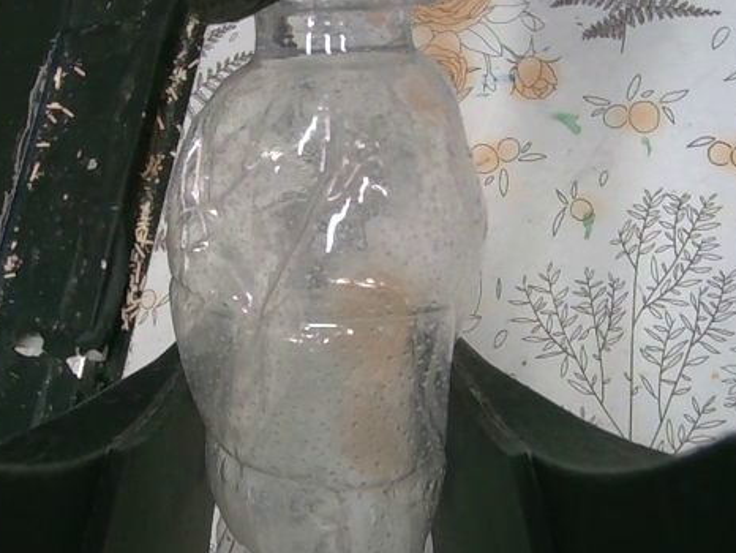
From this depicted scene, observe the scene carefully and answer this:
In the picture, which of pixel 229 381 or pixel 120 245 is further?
pixel 120 245

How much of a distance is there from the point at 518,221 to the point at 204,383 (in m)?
0.17

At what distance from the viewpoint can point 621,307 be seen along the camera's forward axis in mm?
227

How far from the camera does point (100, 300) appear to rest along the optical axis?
283mm

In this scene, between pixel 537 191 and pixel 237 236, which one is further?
pixel 537 191

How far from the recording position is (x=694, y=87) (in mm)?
236

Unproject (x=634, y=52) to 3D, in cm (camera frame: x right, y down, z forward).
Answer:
(10.4, -8.7, 24.3)

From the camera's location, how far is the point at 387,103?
0.09m

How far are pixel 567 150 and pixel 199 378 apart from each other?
0.623 ft

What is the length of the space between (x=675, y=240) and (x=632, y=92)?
0.06 metres

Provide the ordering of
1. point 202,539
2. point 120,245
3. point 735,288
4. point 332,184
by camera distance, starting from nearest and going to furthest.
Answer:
point 332,184 → point 202,539 → point 735,288 → point 120,245

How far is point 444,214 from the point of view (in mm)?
92

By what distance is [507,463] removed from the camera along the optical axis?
71mm

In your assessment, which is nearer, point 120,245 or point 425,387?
point 425,387

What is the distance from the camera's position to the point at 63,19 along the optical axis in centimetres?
31.6

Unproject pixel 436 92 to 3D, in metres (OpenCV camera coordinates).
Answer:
(0.011, -0.028, 0.095)

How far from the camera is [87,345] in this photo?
279mm

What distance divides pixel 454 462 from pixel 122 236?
0.770ft

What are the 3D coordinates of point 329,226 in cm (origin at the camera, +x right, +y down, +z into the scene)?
(-0.6, -0.7, 8.7)

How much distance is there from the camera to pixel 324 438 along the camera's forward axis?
89mm

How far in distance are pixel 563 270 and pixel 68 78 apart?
260 millimetres

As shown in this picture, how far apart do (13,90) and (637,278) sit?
1.027 ft

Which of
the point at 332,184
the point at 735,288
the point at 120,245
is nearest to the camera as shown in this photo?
the point at 332,184
